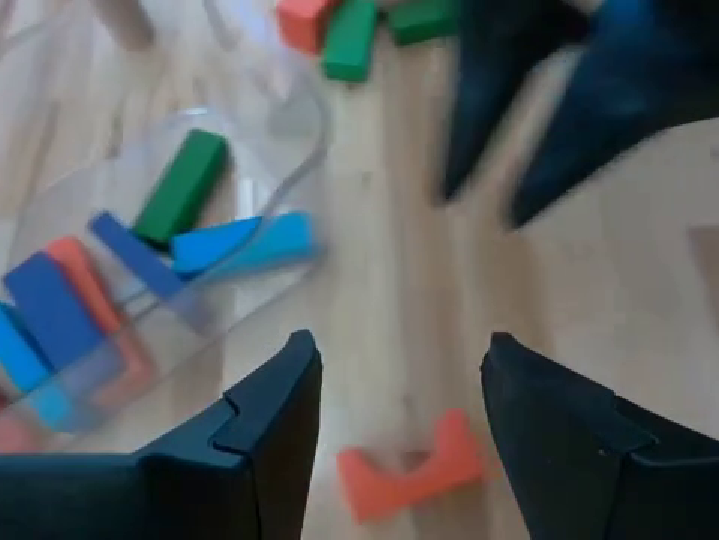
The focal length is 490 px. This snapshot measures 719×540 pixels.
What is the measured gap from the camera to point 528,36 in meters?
0.137

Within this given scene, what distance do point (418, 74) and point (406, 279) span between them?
0.483 feet

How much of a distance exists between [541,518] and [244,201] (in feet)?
0.814

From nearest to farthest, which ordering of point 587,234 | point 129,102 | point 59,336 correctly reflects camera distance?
point 59,336, point 587,234, point 129,102

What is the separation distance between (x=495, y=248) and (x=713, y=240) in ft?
0.406

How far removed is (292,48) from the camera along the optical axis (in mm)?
336

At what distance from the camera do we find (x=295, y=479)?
3.09 inches

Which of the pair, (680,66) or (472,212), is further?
(472,212)

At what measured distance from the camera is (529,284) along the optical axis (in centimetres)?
26.7

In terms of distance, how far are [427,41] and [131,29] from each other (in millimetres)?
203

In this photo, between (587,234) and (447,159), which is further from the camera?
(587,234)

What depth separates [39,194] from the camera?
0.297m

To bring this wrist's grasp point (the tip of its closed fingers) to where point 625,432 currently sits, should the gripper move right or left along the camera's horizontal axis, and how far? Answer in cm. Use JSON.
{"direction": "right", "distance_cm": 2.6}

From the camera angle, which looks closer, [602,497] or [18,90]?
[602,497]

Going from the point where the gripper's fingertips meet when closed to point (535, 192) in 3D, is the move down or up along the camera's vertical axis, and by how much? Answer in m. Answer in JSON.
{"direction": "up", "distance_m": 0.047}

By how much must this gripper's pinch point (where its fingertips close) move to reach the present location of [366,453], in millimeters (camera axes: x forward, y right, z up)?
(127, -6, -70)

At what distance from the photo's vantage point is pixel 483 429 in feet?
0.786

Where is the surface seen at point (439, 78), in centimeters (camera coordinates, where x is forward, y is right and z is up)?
(32.3, 5.3, 12.7)

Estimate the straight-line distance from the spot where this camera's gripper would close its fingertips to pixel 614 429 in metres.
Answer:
0.052

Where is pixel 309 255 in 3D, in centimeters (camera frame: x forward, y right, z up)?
(27.5, -2.8, 0.8)

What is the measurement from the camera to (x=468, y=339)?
0.257 meters

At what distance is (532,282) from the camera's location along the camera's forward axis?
0.268 metres

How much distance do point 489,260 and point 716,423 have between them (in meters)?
0.136

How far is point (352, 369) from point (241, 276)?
0.082 meters

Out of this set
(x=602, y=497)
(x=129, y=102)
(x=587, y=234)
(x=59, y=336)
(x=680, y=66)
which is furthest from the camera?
(x=129, y=102)

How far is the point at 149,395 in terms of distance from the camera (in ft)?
0.818

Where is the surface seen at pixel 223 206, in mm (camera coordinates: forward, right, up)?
(291, -82, 38)
